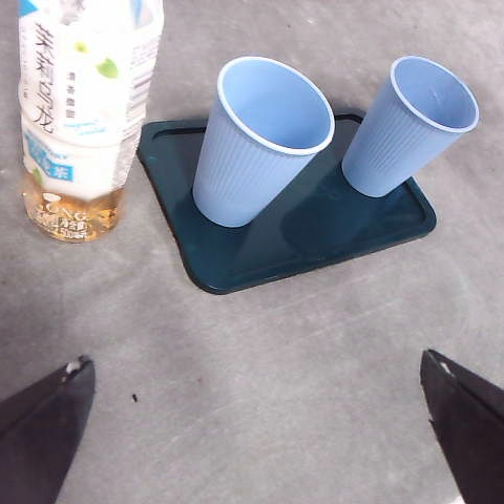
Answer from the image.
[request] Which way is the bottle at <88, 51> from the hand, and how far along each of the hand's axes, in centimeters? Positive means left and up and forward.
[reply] [7.3, 8.0, 11.6]
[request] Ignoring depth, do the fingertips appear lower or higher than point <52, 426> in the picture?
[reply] higher
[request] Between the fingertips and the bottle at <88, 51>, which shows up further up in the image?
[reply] the bottle at <88, 51>
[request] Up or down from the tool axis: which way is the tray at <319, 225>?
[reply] down
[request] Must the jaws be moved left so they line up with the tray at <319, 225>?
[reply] no
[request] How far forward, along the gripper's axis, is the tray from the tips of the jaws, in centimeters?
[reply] 29.7
